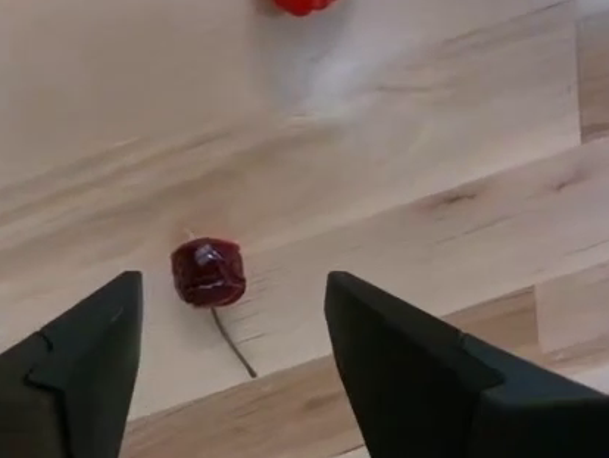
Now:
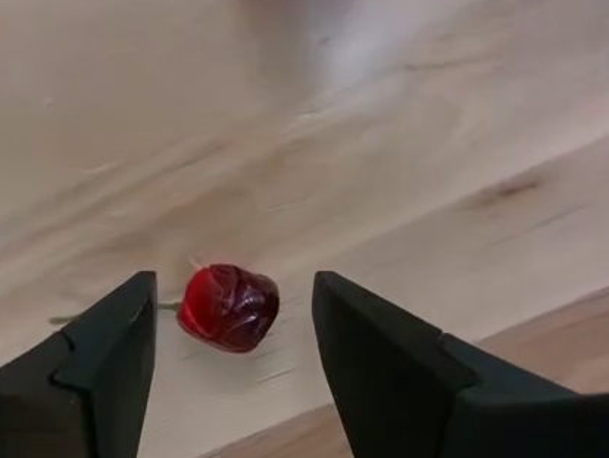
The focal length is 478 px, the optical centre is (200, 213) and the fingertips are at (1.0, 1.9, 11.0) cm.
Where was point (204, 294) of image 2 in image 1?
[192, 263]
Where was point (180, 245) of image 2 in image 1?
[179, 215]
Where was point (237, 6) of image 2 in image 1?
[248, 24]
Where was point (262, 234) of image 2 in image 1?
[250, 213]
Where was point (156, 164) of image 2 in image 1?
[167, 144]
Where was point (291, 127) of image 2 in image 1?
[282, 126]
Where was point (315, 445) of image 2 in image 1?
[280, 402]
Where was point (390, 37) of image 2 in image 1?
[368, 62]
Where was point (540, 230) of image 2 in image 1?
[474, 234]
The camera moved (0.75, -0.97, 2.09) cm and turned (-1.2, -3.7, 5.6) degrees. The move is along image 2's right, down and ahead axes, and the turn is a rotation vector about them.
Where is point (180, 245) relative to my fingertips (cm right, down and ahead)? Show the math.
Same point in image 1: (179, 215)
Lens distortion: small
Corrected for the turn = (179, 215) rotated by (1.2, 3.7, -5.6) degrees = (210, 206)
Shift in y = 206 - 245 = -39 px
Pixels from centre = 206 - 213 = -7 px
Depth = (focal length * move down - pixels from centre * move ahead) / shift = (478 * (-0.97) - (-7) * 2.09) / (-39) = (-463.66 - (-14.63)) / (-39) = -449.03 / (-39) = 11.5 cm
Right of the camera = (x - centre x) * depth / focal length = (180 - 200) * 11.5 / 478 = -0.5 cm
Down from the camera = (y - centre y) * depth / focal length = (245 - 213) * 11.5 / 478 = 0.8 cm
From the fingertips = (right, down, depth) - fingertips = (-0.5, 0.8, 11.5) - (1.0, 1.9, 11.0) = (-1.5, -1.1, 0.5) cm
Between the fingers? maybe
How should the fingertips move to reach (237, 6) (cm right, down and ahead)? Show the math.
Same point in image 1: (248, 24)
Lens distortion: small
Corrected for the turn = (248, 24) rotated by (1.2, 3.7, -5.6) degrees = (260, 6)
Shift in x = 260 - 237 = 23 px
Pixels from centre = 260 - 200 = 60 px
Depth = (focal length * move right - pixels from centre * move ahead) / shift = (478 * 0.75 - 60 * 2.09) / 23 = (358.5 - 125.4) / 23 = 233.1 / 23 = 10.1 cm
Right of the camera = (x - centre x) * depth / focal length = (237 - 200) * 10.1 / 478 = 0.8 cm
Down from the camera = (y - centre y) * depth / focal length = (6 - 213) * 10.1 / 478 = -4.4 cm
From the fingertips = (right, down, depth) - fingertips = (0.8, -4.4, 10.1) - (1.0, 1.9, 11.0) = (-0.2, -6.3, -0.9) cm
Between the fingers? no
